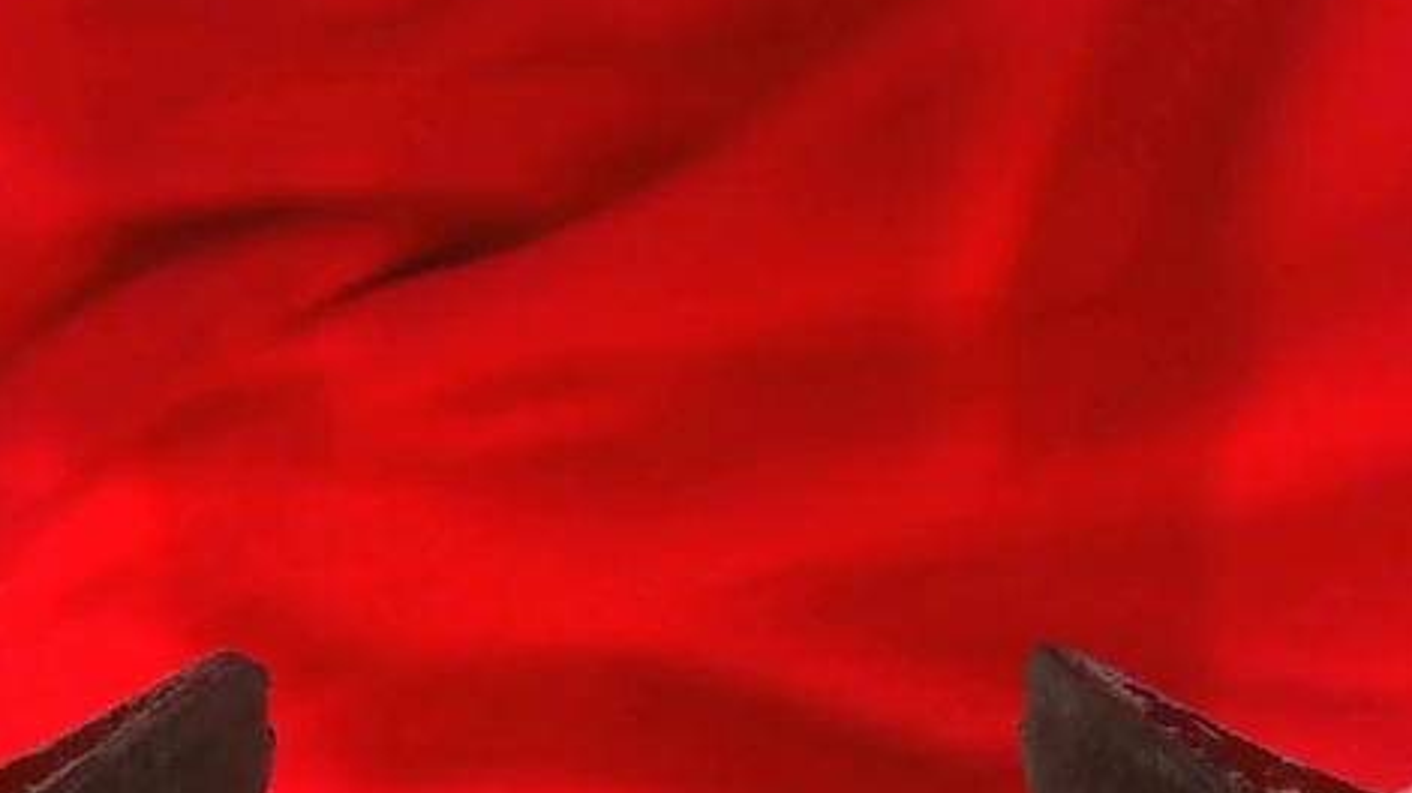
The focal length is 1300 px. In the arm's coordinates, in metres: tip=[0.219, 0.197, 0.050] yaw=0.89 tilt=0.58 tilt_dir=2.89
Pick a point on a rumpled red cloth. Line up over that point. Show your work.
Rumpled red cloth: pixel (656, 500)
Spot straight below the gripper: (719, 554)
Error right in the picture ≈ -0.009 m
Error up in the picture ≈ 0.007 m
Picture right, in the arm's axes = (cos(yaw), sin(yaw)) = (cos(0.89), sin(0.89)) = (0.629, 0.777)
Picture up, in the arm's axes = (-sin(yaw), cos(yaw)) = (-0.777, 0.629)
Move = error right × picture right + error up × picture up = -0.009 × (0.629, 0.777) + 0.007 × (-0.777, 0.629) = (-0.011, -0.003) m
Goal = tip + move = (0.219, 0.197) + (-0.011, -0.003) = (0.208, 0.194) m
Distance to move = √((-0.011)² + (-0.003)²) = 0.011 m
Lined up to begin with (within 0.02 m)? 0.011 < 0.02, so yes
